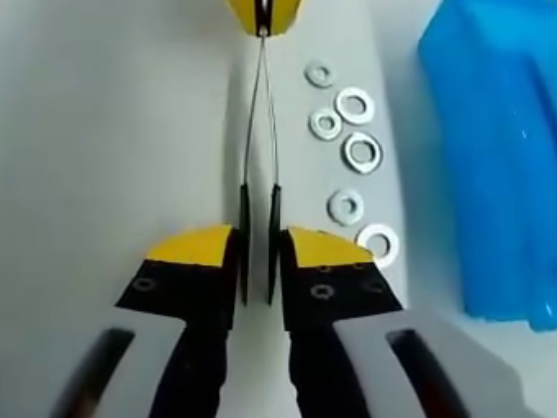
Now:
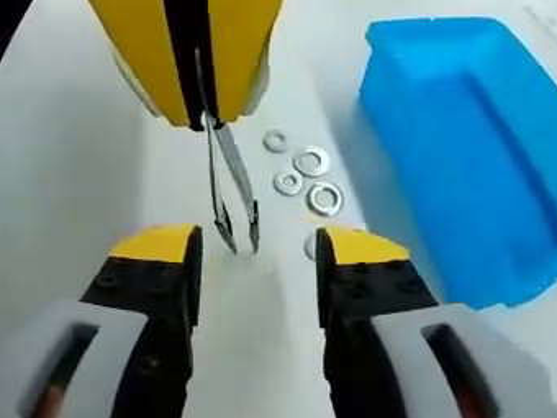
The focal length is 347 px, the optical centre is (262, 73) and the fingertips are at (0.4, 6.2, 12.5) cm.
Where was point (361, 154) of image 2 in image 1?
[409, 110]
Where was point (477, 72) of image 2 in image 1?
[540, 58]
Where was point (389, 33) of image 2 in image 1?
out of view
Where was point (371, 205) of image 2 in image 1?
[409, 169]
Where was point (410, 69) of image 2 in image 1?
[478, 30]
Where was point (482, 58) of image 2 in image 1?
[549, 43]
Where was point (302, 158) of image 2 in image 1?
[345, 100]
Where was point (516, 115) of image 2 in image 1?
out of view
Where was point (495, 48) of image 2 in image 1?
out of view
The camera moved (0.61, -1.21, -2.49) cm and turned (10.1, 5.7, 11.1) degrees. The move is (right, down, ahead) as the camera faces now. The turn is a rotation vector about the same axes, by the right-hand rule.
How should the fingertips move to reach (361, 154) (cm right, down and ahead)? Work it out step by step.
Same point in image 1: (409, 110)
Lens distortion: too large to triangulate
Estimated depth ~ 19.0 cm
Right of the camera ~ 5.7 cm
Down from the camera ~ 4.7 cm
Offset = (right, down, depth) - fingertips = (5.7, 4.7, 19.0) - (0.4, 6.2, 12.5) = (5.3, -1.5, 6.5) cm
Between the fingers? no
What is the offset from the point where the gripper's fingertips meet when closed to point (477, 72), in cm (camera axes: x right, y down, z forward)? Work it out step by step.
Same point in image 1: (540, 58)
Lens distortion: too large to triangulate
Estimated depth ~ 23.0 cm
Right of the camera ~ 16.5 cm
Down from the camera ~ 0.0 cm
Offset = (right, down, depth) - fingertips = (16.5, 0.0, 23.0) - (0.4, 6.2, 12.5) = (16.1, -6.2, 10.5) cm
Between the fingers? no
